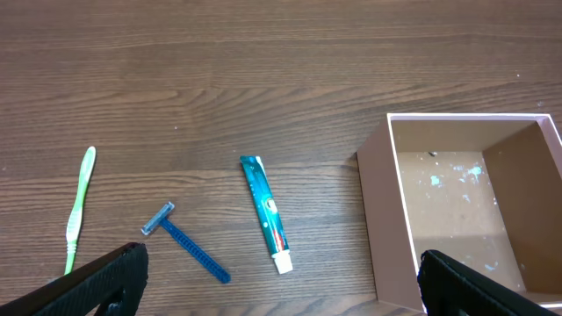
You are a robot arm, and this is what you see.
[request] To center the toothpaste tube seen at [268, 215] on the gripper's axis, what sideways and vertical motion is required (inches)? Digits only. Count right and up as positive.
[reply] (-0.6, -5.1)
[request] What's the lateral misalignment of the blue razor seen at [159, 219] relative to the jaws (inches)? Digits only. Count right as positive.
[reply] -5.6
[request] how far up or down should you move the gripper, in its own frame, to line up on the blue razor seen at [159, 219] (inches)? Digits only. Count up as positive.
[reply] -5.4
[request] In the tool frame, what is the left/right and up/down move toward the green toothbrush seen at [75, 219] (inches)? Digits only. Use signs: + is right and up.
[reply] (-9.4, -5.3)
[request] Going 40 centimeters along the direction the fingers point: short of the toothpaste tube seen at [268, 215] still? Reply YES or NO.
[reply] NO
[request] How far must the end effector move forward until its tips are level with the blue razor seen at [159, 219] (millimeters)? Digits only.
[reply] 193
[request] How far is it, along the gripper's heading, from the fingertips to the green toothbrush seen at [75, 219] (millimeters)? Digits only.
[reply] 191
